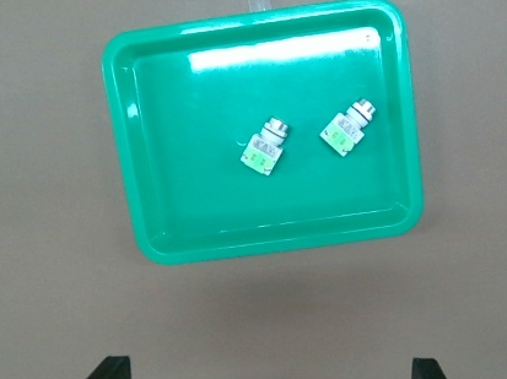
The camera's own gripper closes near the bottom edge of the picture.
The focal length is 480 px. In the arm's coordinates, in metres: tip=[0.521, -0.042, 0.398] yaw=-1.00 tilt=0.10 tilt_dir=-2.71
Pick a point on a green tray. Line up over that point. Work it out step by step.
Green tray: at (192, 86)
Spot straight below the gripper: (299, 178)
Gap right in the picture ≈ -0.121 m
Gap up in the picture ≈ 0.108 m
Picture right, in the arm's axes = (cos(yaw), sin(yaw)) = (cos(-1.00), sin(-1.00)) = (0.540, -0.841)
Picture up, in the arm's axes = (-sin(yaw), cos(yaw)) = (0.841, 0.540)
Move = gap right * picture right + gap up * picture up = -0.121 * (0.540, -0.841) + 0.108 * (0.841, 0.540) = (0.025, 0.160) m
Target = tip + move = (0.521, -0.042) + (0.025, 0.160) = (0.546, 0.118) m
Distance to move = sqrt(0.025^2 + 0.160^2) = 0.162 m
Lined up before the move (within 0.02 m)? 0.162 >= 0.02, so no
